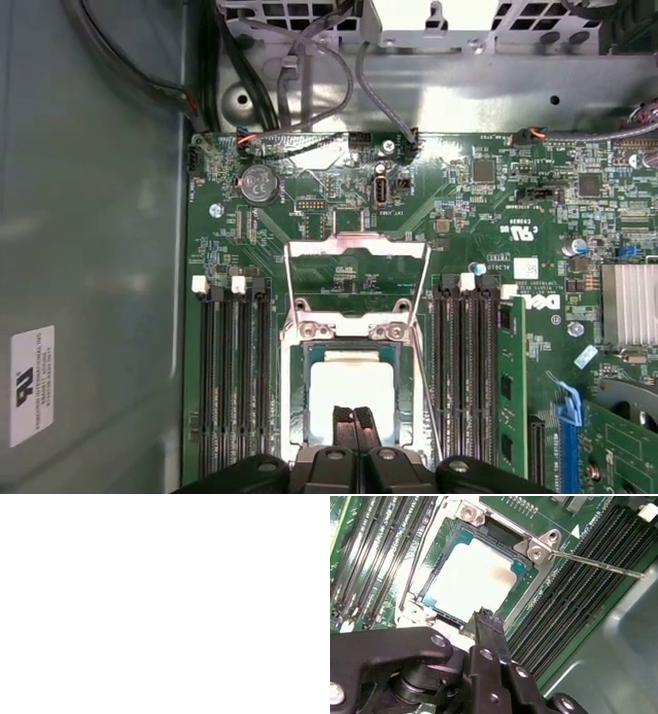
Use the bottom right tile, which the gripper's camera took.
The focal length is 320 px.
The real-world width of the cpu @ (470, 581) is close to 1.7 in.
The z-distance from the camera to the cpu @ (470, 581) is 7.7 in.
